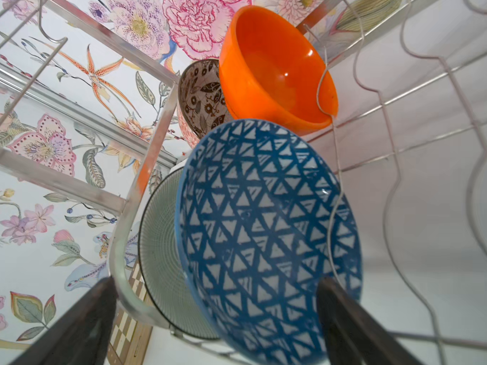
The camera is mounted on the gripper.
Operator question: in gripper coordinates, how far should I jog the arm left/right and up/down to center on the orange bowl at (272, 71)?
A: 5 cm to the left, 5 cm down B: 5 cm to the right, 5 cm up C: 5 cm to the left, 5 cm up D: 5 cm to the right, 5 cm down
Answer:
B: 5 cm to the right, 5 cm up
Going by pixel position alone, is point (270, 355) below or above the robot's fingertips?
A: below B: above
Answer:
A: below
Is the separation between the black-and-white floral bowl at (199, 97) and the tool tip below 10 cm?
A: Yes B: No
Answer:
B: No
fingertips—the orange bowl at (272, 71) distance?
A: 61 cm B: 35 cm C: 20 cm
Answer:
C: 20 cm
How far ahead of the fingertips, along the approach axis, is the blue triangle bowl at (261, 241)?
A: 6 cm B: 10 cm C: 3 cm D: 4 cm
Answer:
A: 6 cm
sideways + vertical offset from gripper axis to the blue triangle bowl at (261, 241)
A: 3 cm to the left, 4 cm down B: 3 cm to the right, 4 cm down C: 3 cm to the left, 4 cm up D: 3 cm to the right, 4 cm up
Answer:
B: 3 cm to the right, 4 cm down
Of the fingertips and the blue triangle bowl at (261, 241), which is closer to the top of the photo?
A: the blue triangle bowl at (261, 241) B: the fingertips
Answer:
A: the blue triangle bowl at (261, 241)
